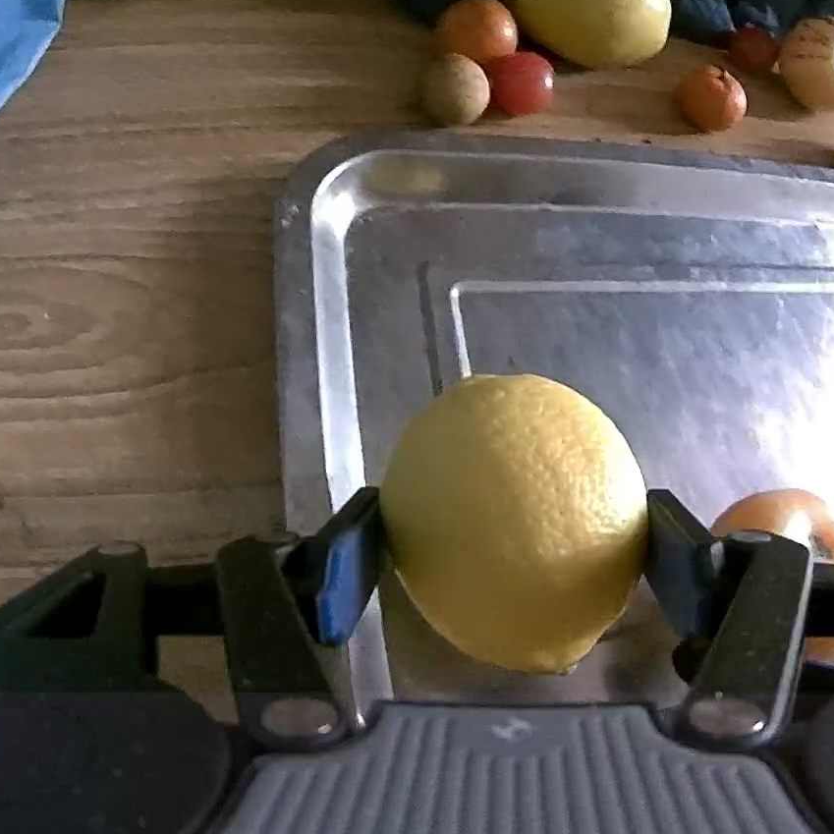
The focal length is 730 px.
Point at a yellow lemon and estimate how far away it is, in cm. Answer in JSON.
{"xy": [515, 523], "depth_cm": 11.8}
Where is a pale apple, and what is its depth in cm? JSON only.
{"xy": [829, 63], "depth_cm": 30.5}
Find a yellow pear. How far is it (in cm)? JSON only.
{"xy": [591, 7], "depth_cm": 26.4}
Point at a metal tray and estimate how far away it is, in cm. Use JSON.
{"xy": [606, 198], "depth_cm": 25.5}
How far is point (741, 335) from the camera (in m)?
0.245
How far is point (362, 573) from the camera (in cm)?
11.7
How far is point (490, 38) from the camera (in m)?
0.260
